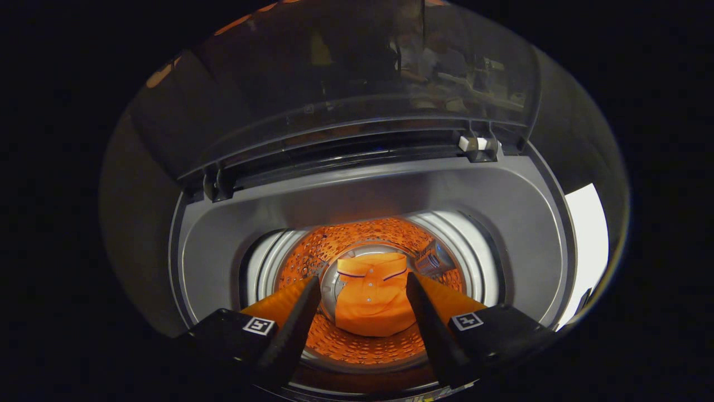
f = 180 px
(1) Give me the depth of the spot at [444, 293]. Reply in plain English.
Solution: From the viewpoint of this photo, the spot at [444, 293] is 103 millimeters away.
